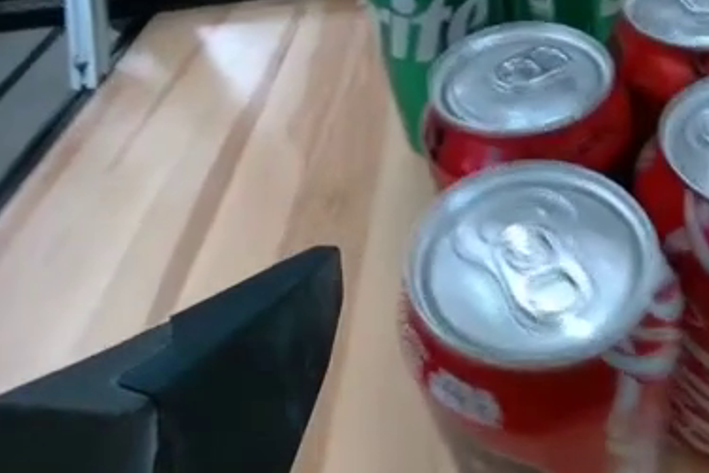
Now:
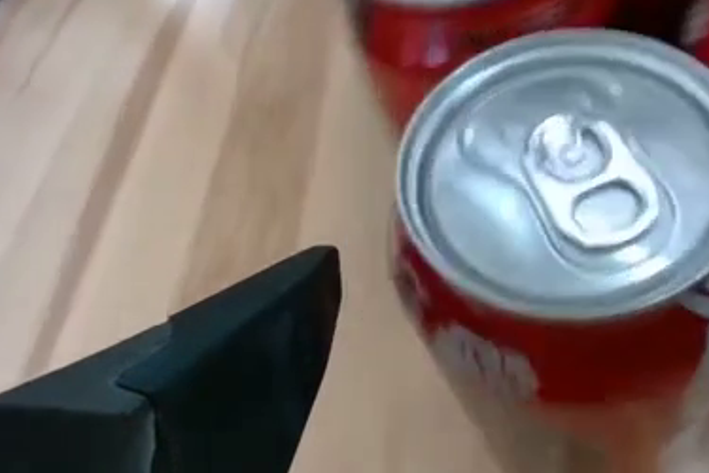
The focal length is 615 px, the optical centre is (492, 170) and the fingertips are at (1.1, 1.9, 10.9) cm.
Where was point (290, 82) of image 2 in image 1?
[347, 176]
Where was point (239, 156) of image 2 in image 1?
[300, 238]
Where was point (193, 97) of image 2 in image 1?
[262, 184]
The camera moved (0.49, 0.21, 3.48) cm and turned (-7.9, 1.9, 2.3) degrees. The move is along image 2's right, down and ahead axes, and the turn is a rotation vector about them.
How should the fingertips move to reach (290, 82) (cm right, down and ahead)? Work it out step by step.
In image 1: (347, 176)
Lens distortion: small
Corrected for the turn = (347, 176) rotated by (7.9, -1.9, -2.3) degrees = (323, 97)
Disparity in x = 323 − 290 = 33 px
Pixels from centre = 323 − 492 = -169 px
Depth = (focal length × move right − pixels from centre × move ahead) ÷ disparity = (615 × 0.49 − (-169) × 3.48) ÷ 33 = (301.35 − (-588.12)) ÷ 33 = 889.47 ÷ 33 = 27.0 cm
Right of the camera = (x − centre x) × depth ÷ focal length = (290 − 492) × 27.0 ÷ 615 = -8.9 cm
Down from the camera = (y − centre y) × depth ÷ focal length = (82 − 170) × 27.0 ÷ 615 = -3.9 cm
Offset = (right, down, depth) − fingertips = (-8.9, -3.9, 27.0) − (1.1, 1.9, 10.9) = (-10.0, -5.8, 16.1) cm
Between the fingers? no
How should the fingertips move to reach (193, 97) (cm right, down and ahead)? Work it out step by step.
In image 1: (262, 184)
Lens distortion: small
Corrected for the turn = (262, 184) rotated by (7.9, -1.9, -2.3) degrees = (236, 108)
Disparity in x = 236 − 193 = 43 px
Pixels from centre = 236 − 492 = -256 px
Depth = (focal length × move right − pixels from centre × move ahead) ÷ disparity = (615 × 0.49 − (-256) × 3.48) ÷ 43 = (301.35 − (-890.88)) ÷ 43 = 1192.23 ÷ 43 = 27.7 cm
Right of the camera = (x − centre x) × depth ÷ focal length = (193 − 492) × 27.7 ÷ 615 = -13.5 cm
Down from the camera = (y − centre y) × depth ÷ focal length = (97 − 170) × 27.7 ÷ 615 = -3.3 cm
Offset = (right, down, depth) − fingertips = (-13.5, -3.3, 27.7) − (1.1, 1.9, 10.9) = (-14.6, -5.2, 16.8) cm
Between the fingers? no
